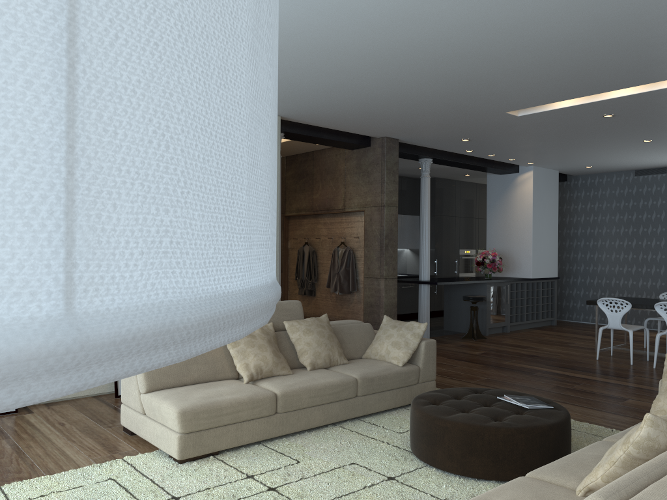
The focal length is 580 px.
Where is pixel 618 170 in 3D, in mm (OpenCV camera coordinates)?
(5475, -1521, 11099)

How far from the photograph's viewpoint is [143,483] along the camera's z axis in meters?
3.39

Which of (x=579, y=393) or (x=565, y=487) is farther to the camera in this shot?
(x=579, y=393)

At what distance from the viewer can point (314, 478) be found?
3.49 m

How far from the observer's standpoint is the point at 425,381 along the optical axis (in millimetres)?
5225

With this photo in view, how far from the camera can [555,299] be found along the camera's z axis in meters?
11.2

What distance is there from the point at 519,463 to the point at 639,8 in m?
3.00

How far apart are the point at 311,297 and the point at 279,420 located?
526 cm

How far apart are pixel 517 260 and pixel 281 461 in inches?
318

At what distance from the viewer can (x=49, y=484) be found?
11.0 ft

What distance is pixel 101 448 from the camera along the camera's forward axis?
13.2ft

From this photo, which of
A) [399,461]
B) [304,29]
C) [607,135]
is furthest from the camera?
[607,135]

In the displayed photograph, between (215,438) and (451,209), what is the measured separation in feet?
31.7

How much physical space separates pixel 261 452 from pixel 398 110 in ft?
13.5

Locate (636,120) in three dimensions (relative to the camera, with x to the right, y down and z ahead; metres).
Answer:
(3.62, -1.55, 6.90)

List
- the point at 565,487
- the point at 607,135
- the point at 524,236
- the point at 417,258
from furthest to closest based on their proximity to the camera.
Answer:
the point at 417,258 > the point at 524,236 > the point at 607,135 > the point at 565,487

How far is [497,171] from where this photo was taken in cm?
1063

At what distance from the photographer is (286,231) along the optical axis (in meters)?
9.87

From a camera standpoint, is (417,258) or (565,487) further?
(417,258)

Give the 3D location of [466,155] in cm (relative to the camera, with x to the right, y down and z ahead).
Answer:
(224, -158, 972)

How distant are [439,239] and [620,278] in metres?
3.56

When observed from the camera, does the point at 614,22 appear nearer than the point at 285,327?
Yes

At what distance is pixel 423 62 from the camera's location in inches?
192
